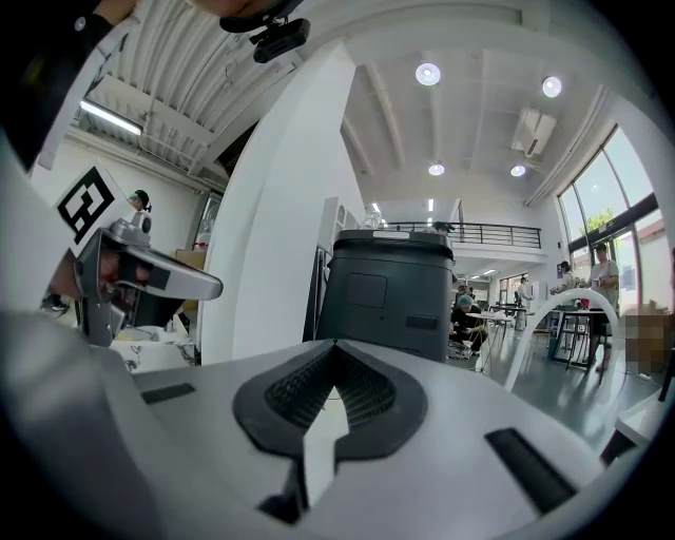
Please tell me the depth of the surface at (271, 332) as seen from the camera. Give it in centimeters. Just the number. 37.2
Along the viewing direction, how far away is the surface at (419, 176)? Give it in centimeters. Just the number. 469.6
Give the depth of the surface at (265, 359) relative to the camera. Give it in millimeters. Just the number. 73
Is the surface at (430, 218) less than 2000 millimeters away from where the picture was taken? no
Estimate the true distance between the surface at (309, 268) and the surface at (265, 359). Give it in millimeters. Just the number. 430
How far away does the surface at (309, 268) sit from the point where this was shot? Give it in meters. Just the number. 0.499
